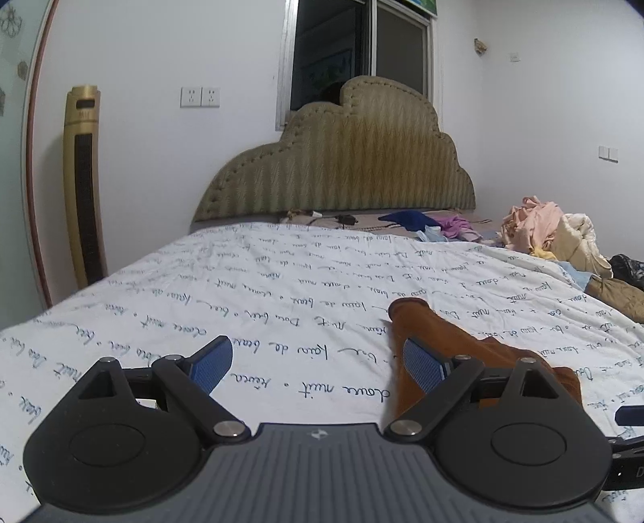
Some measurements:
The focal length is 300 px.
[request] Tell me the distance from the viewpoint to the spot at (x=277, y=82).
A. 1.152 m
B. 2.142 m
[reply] A
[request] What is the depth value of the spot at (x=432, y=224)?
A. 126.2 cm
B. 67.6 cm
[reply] A
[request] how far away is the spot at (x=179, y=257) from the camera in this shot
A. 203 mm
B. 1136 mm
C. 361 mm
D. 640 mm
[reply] D
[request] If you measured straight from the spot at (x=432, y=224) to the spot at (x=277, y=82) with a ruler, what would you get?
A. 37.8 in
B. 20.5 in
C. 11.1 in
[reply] A
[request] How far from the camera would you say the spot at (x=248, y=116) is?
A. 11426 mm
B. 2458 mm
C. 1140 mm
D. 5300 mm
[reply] C
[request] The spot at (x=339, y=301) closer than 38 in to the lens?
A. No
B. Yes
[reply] B
